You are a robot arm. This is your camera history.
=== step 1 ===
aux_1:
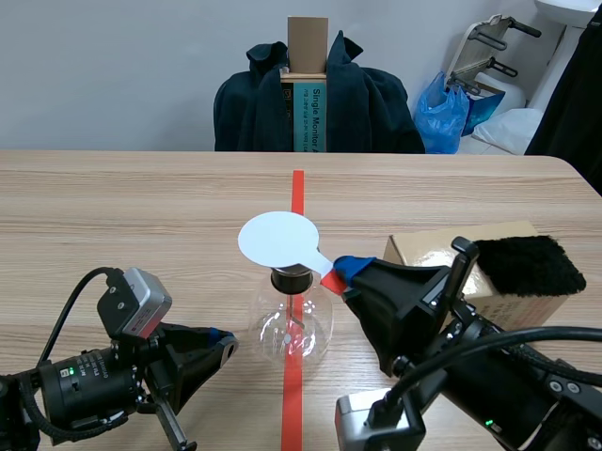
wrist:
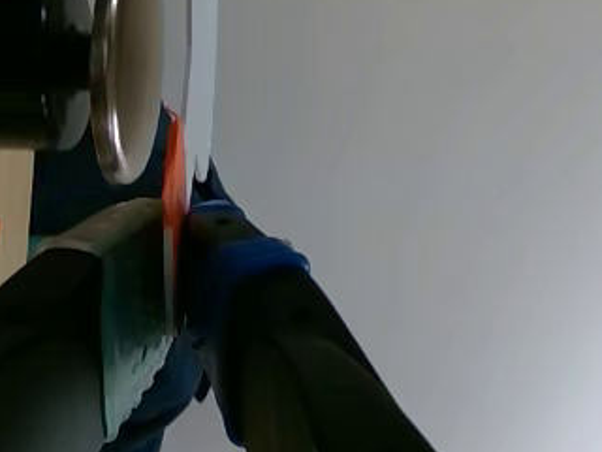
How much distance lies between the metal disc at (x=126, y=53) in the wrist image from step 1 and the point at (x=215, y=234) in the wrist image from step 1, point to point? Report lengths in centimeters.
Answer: About 4.3 cm.
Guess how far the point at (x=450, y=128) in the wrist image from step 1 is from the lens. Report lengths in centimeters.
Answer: About 105.9 cm.
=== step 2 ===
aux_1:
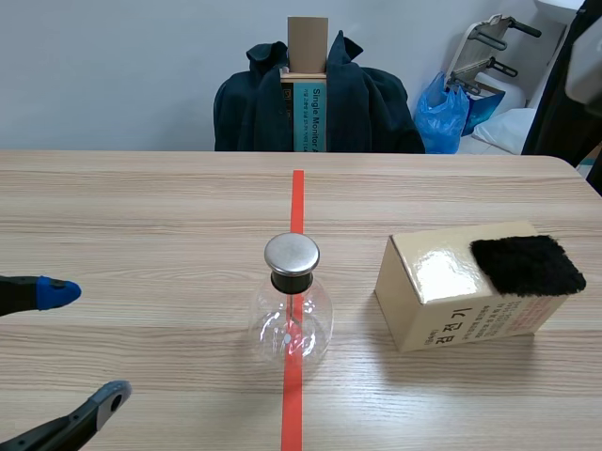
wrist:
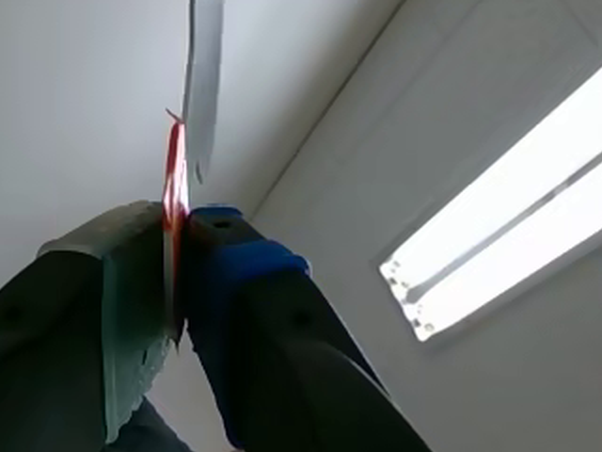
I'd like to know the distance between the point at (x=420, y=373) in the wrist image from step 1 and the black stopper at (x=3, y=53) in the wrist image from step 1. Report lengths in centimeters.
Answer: About 130.2 cm.
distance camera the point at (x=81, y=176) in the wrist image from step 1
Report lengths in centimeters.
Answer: About 58.6 cm.
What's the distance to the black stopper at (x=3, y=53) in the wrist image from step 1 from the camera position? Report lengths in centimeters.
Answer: About 12.3 cm.
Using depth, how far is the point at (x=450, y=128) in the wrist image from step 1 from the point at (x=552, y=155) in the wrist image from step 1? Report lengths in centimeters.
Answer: About 15.7 cm.
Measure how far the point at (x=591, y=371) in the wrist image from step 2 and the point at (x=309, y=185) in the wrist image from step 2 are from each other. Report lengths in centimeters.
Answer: About 98.2 cm.
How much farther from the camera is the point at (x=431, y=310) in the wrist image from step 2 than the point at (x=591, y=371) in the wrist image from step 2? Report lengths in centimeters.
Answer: About 32.8 cm.
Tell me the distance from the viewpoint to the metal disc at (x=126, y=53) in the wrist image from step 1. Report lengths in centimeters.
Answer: About 13.5 cm.
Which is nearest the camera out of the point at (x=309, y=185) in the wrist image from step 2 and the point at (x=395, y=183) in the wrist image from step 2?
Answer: The point at (x=395, y=183) in the wrist image from step 2.
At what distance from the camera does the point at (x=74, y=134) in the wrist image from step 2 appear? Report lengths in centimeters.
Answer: About 164.8 cm.
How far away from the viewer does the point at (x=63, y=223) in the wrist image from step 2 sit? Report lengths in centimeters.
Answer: About 196.0 cm.
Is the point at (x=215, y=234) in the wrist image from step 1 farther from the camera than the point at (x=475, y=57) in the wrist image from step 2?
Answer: No.
